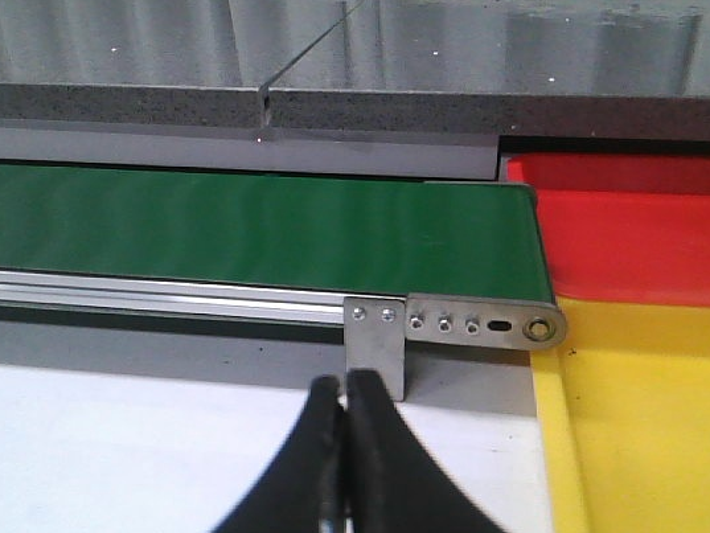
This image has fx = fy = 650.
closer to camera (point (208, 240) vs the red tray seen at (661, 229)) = point (208, 240)
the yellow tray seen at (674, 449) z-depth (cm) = 34
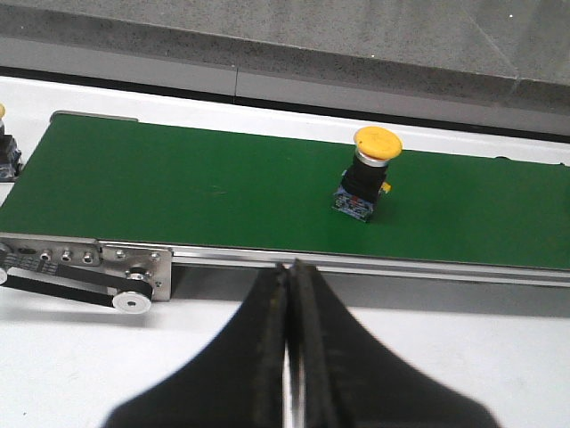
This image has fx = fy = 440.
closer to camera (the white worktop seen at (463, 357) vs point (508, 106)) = white worktop seen at (463, 357)
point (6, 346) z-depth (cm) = 32
